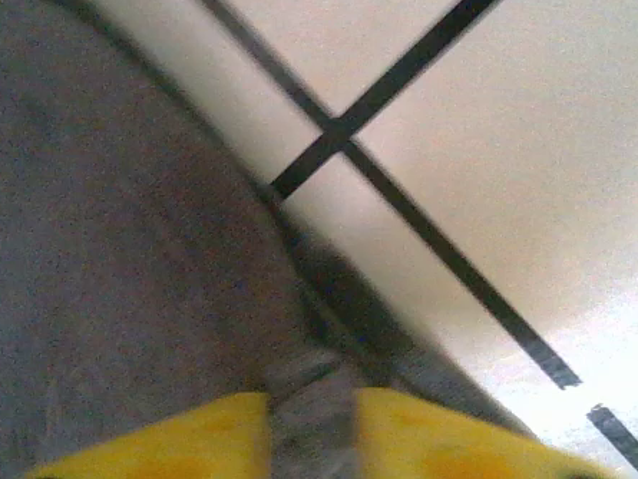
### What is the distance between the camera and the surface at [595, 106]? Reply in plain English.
The depth of the surface at [595, 106] is 7.7 centimeters.

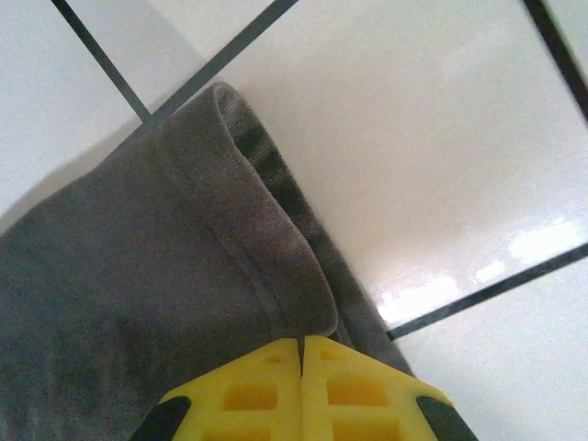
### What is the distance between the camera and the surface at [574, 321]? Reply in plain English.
The depth of the surface at [574, 321] is 10.5 centimeters.

